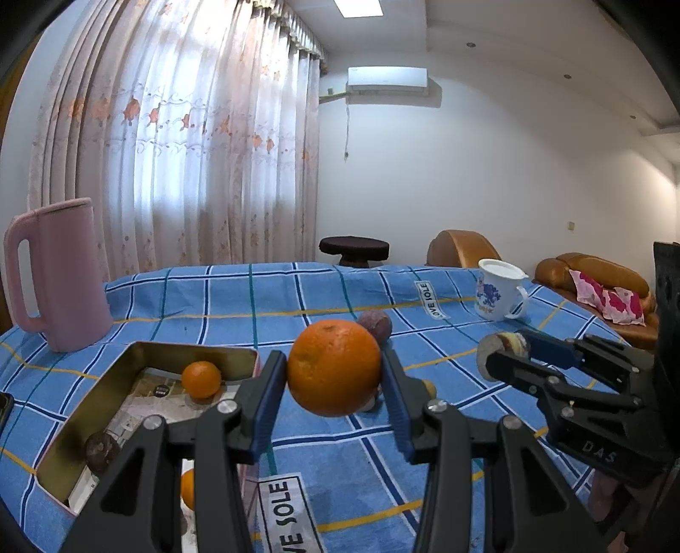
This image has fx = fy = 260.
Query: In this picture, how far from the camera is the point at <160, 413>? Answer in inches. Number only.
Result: 7.3
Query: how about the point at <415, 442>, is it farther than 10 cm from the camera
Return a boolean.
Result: False
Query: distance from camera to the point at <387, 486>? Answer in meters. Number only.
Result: 0.145
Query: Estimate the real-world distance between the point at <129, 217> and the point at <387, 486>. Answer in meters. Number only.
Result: 1.144
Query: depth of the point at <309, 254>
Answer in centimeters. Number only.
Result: 255.7
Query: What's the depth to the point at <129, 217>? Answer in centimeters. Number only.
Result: 77.4
